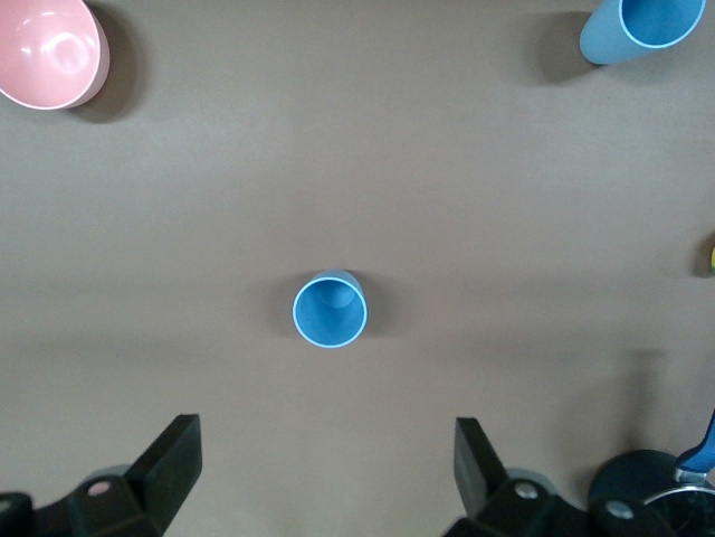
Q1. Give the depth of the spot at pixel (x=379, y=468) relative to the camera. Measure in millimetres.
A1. ~616 mm

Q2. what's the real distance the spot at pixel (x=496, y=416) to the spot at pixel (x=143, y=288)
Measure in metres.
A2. ~0.508 m

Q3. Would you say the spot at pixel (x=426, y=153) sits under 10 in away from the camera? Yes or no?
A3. No

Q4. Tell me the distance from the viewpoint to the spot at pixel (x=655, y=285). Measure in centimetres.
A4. ~55.3 cm

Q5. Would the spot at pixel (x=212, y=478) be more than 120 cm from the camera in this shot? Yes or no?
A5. No

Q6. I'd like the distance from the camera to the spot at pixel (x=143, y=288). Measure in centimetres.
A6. ~56.8 cm

